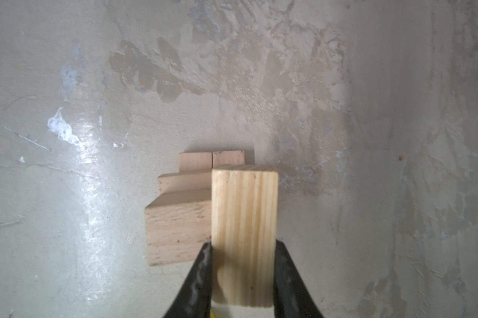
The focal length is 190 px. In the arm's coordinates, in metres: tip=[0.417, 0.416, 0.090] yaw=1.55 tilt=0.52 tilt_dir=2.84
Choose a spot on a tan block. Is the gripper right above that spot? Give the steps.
Tan block: at (244, 215)
Spot straight below the gripper: (239, 257)
Gap right in the picture ≈ 0.001 m
Gap up in the picture ≈ 0.021 m
Picture right, in the arm's axes = (cos(yaw), sin(yaw)) = (cos(1.55), sin(1.55)) = (0.021, 1.000)
Picture up, in the arm's axes = (-sin(yaw), cos(yaw)) = (-1.000, 0.021)
Move = gap right × picture right + gap up × picture up = 0.001 × (0.021, 1.000) + 0.021 × (-1.000, 0.021) = (-0.021, 0.001) m
New position = tip + move = (0.417, 0.416) + (-0.021, 0.001) = (0.396, 0.417) m
Length of the move = √((-0.021)² + 0.001²) = 0.021 m
Lined up (within 0.02 m)? 0.021 ≥ 0.02, so no
